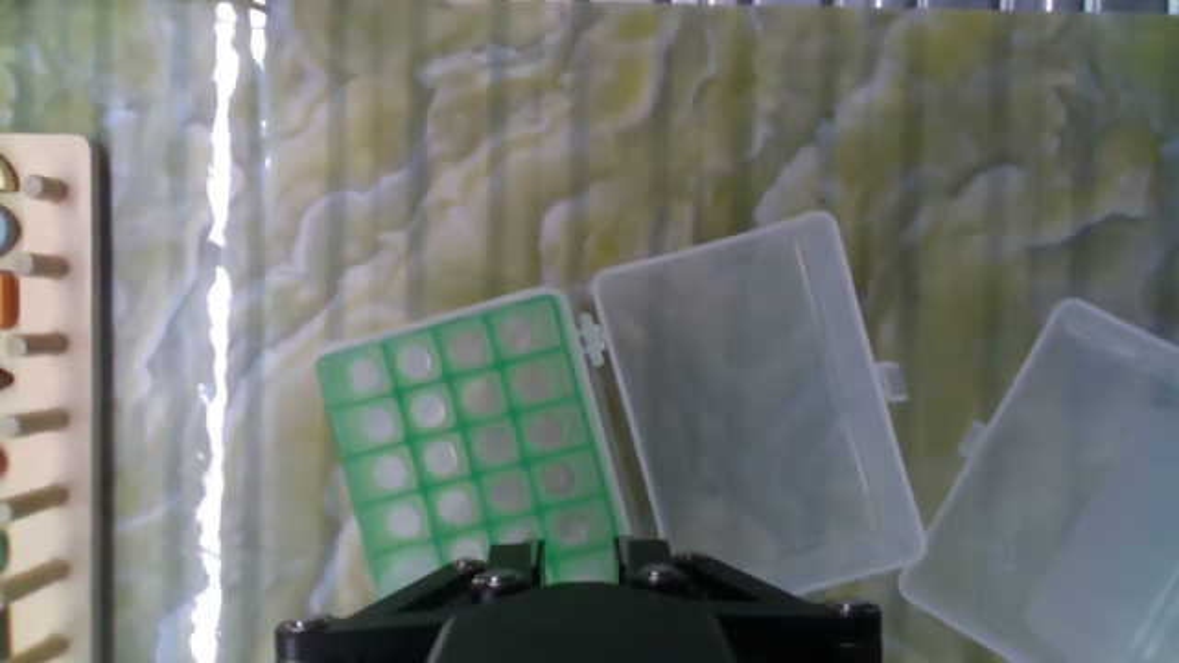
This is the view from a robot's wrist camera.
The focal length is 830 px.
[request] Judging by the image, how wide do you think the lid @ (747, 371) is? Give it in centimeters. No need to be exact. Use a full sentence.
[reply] To grasp the lid @ (747, 371), the gripper must open about 12 centimeters.
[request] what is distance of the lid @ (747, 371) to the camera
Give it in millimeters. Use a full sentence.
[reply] Looking through the camera, the lid @ (747, 371) is about 406 millimeters away.
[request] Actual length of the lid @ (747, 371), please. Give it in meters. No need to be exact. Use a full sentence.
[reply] Physically, the lid @ (747, 371) is about 0.17 meters in length.
